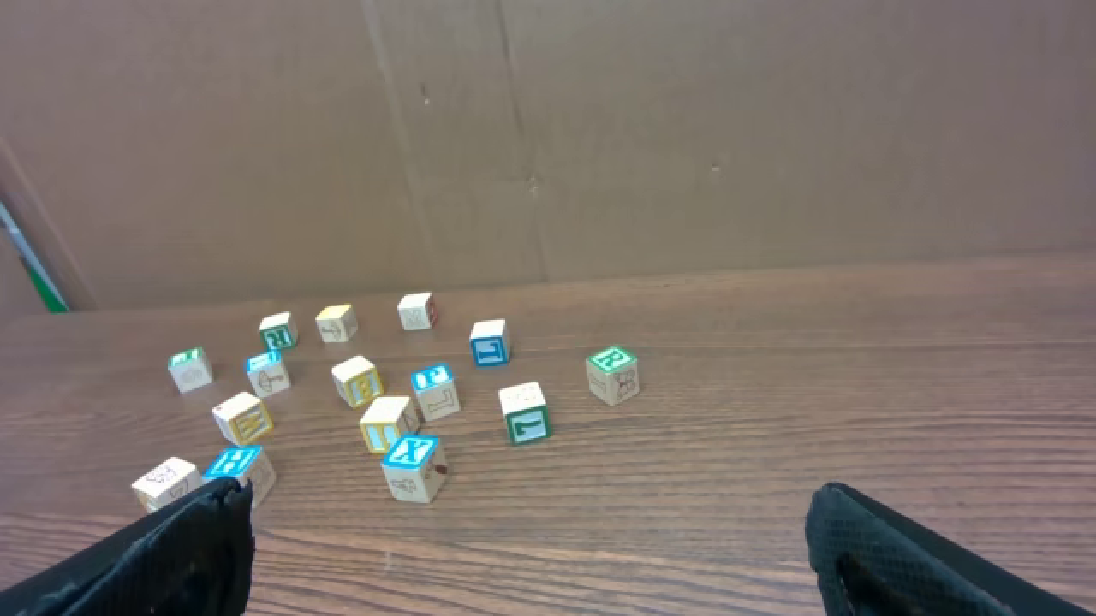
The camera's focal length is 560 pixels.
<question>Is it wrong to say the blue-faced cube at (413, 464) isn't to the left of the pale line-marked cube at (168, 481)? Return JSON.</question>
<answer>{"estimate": "no"}</answer>
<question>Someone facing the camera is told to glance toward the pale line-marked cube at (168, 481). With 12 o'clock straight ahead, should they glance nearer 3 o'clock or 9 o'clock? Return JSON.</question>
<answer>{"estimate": "3 o'clock"}</answer>
